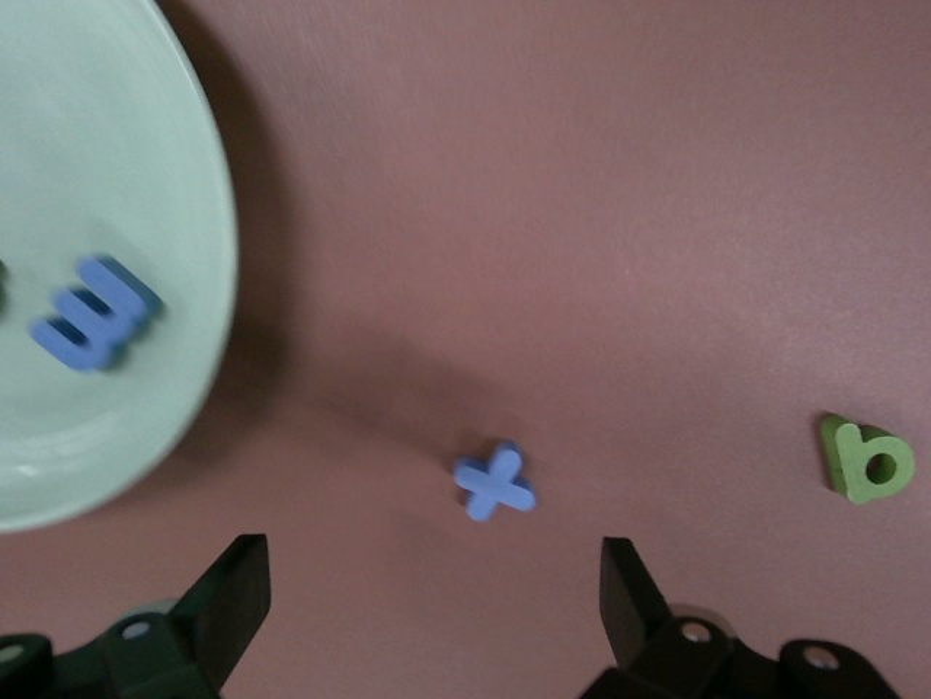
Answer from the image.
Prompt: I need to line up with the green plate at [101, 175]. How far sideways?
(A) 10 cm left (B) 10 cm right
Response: A

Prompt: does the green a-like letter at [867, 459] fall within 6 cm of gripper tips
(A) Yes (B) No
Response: B

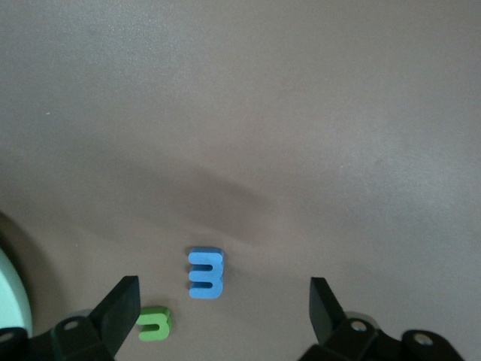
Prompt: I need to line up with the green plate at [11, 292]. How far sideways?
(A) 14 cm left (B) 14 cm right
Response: A

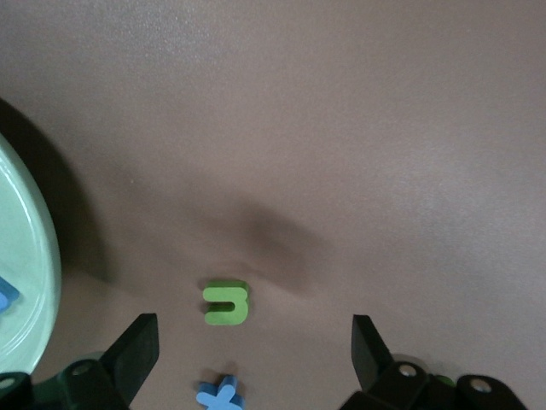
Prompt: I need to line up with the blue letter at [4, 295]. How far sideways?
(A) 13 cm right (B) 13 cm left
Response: B

